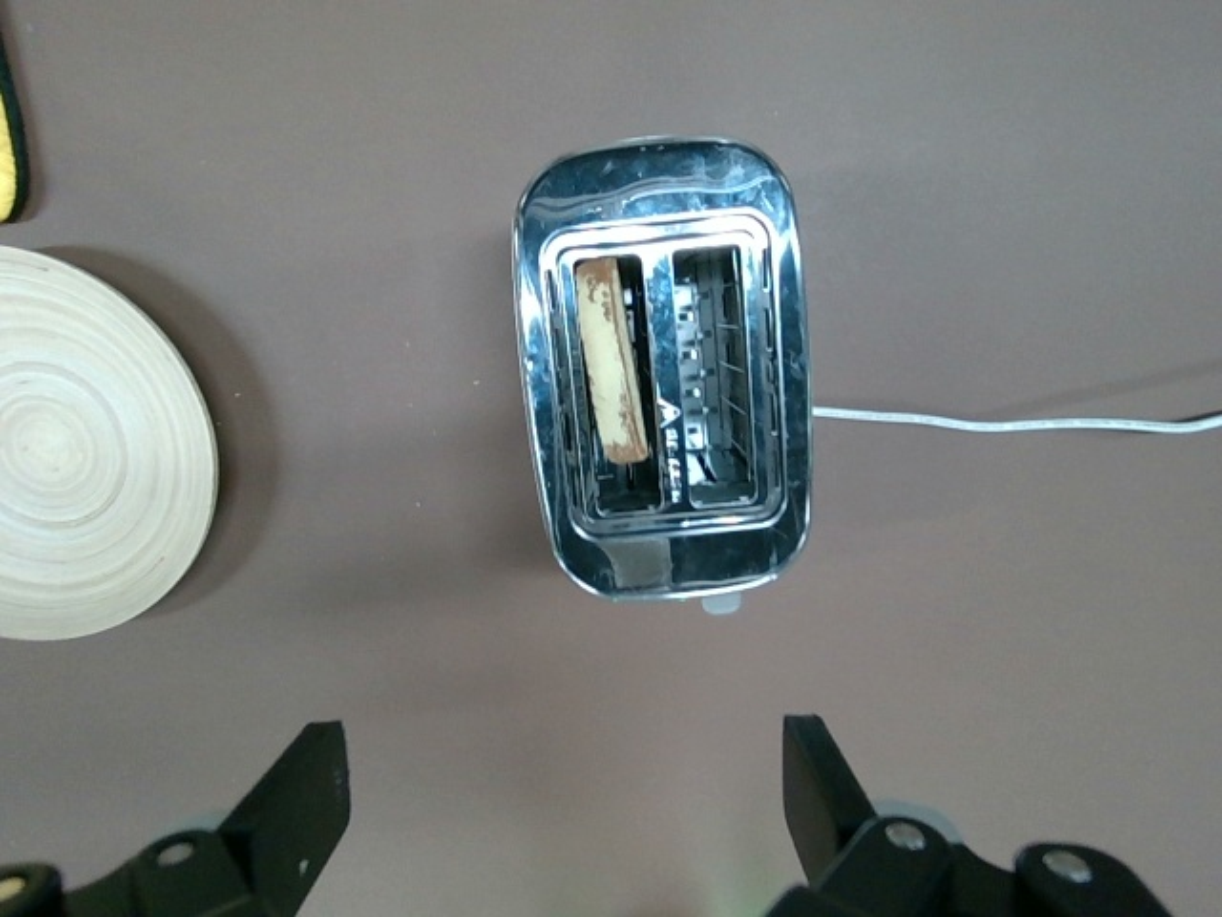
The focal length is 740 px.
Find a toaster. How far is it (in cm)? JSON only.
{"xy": [661, 411], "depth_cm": 40.0}
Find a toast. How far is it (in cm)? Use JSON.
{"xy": [615, 375], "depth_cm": 35.0}
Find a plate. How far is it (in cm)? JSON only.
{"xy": [88, 470], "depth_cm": 58.3}
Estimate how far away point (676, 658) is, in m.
0.62
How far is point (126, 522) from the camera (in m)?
0.58
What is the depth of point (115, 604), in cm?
58.6
